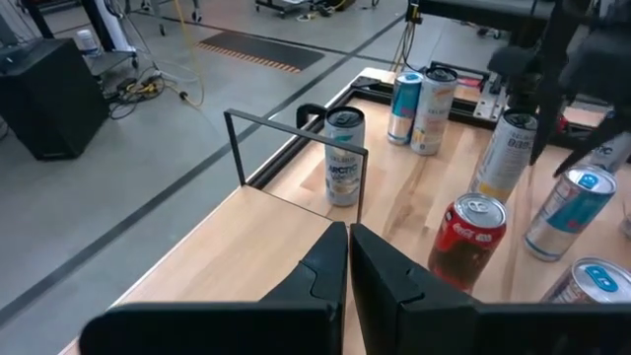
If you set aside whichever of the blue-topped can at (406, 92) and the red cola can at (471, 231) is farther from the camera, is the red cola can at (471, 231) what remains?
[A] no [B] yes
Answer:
B
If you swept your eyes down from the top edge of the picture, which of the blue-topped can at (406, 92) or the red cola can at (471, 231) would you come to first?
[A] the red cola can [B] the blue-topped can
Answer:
B
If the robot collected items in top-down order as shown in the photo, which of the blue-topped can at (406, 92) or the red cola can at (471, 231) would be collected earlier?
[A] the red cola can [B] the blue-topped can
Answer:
B
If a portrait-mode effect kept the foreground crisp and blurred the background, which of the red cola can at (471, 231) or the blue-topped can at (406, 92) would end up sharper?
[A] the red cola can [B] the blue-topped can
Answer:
A
